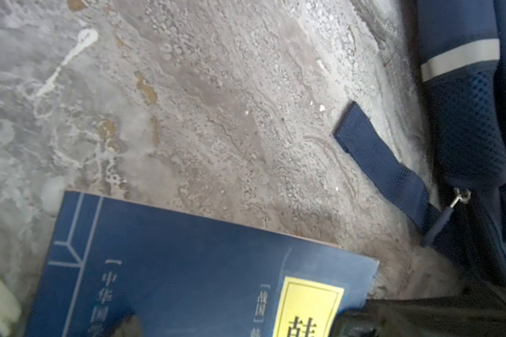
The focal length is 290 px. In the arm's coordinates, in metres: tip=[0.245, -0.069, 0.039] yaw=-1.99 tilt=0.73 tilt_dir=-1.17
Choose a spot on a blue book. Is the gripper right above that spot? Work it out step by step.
Blue book: pixel (237, 295)
Where the gripper would land: (228, 302)
Gap right in the image ≈ 0.004 m
Gap up in the image ≈ 0.001 m
Image right, in the arm's axes = (cos(yaw), sin(yaw)) = (cos(-1.99), sin(-1.99)) = (-0.407, -0.913)
Image up, in the arm's axes = (-sin(yaw), cos(yaw)) = (0.913, -0.407)
Move = gap right × image right + gap up × image up = 0.004 × (-0.407, -0.913) + 0.001 × (0.913, -0.407) = (-0.001, -0.004) m
Goal = tip + move = (0.245, -0.069) + (-0.001, -0.004) = (0.244, -0.073) m
Length of the move = √((-0.001)² + (-0.004)²) = 0.004 m
Lined up (within 0.02 m)? 0.004 < 0.02, so yes
